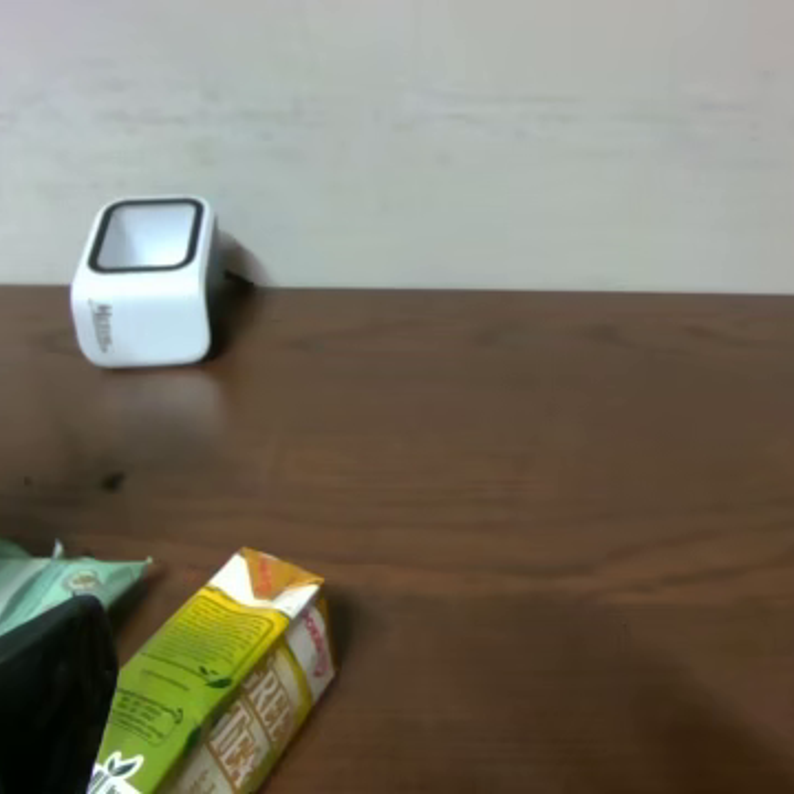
Prompt: Tell me whether the package seen at (223, 682) is left or right of the end effector.
Response: left

Prompt: From the gripper's perspective, how far above or below its aim is the package seen at (223, 682), in inches? Use signs: + is up.
Response: -3.7

Prompt: how far ahead along the gripper direction is the package seen at (223, 682)
Report lengths in inches.
Response: 3.3

